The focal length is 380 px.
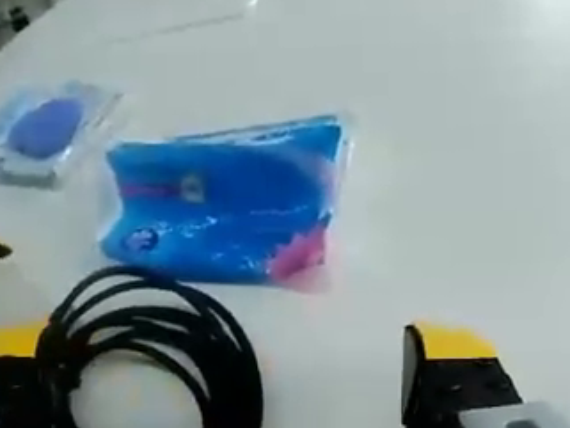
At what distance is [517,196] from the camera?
6.78 inches

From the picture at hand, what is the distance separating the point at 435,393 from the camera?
8.0 centimetres

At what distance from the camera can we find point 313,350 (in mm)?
153

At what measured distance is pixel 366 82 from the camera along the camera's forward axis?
25.4 centimetres

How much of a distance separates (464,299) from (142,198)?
17.7 cm

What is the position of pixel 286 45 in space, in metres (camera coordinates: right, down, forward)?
(0.005, -0.149, 0.312)

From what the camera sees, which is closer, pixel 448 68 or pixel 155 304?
pixel 155 304

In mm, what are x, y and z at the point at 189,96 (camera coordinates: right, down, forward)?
(-79, -97, 294)

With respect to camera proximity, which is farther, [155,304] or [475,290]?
[155,304]

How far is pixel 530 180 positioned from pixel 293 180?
0.13 metres

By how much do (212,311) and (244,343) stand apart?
0.02 metres

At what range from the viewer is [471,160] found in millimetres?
193

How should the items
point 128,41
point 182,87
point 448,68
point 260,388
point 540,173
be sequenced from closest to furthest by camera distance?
point 260,388 → point 540,173 → point 448,68 → point 182,87 → point 128,41

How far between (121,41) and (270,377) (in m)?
0.46

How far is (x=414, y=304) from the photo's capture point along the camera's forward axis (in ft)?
0.51

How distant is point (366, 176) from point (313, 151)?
4.0cm

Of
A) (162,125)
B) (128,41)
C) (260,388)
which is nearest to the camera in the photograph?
(260,388)

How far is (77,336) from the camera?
0.16 meters

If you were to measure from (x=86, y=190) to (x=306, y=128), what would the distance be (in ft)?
0.57

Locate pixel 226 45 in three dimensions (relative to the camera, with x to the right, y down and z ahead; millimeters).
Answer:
(-55, -165, 339)

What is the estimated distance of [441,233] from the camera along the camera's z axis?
172mm

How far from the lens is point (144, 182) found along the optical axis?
20.3 cm
